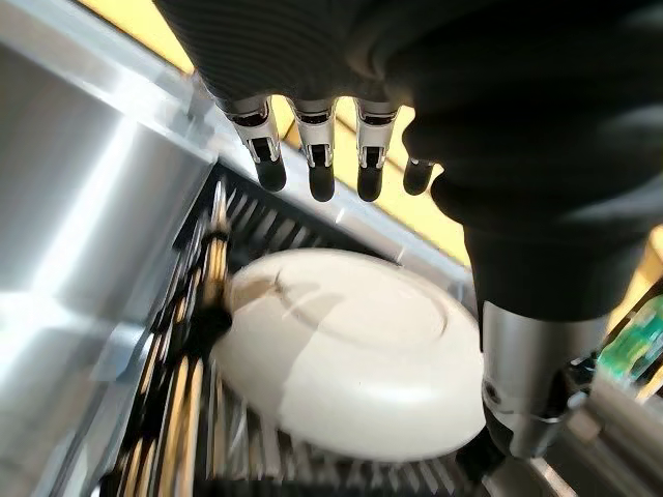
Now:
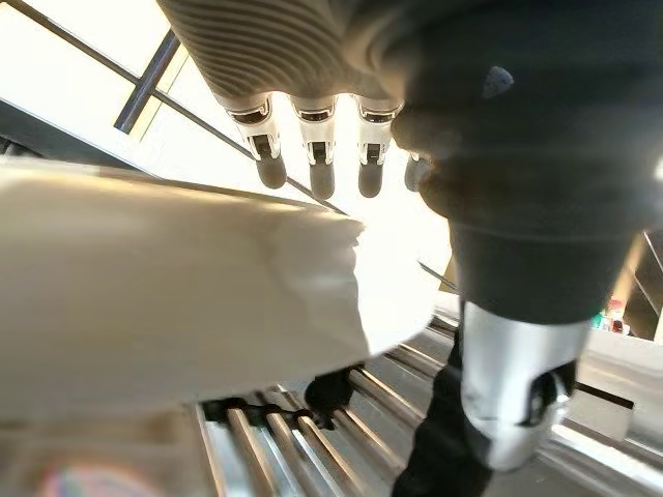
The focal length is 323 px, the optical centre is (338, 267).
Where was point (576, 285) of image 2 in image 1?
on the gripper
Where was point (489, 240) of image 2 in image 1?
on the gripper
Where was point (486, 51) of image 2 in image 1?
on the gripper
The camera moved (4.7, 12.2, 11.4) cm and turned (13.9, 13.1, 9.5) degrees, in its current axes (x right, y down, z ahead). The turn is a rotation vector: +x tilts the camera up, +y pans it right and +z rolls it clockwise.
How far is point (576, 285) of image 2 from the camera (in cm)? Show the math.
Same point in image 1: it moves with the camera, so can't triangulate
Estimated depth ≈ 6.3 cm
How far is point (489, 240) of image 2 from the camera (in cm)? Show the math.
Same point in image 1: it moves with the camera, so can't triangulate
Estimated depth ≈ 6.5 cm
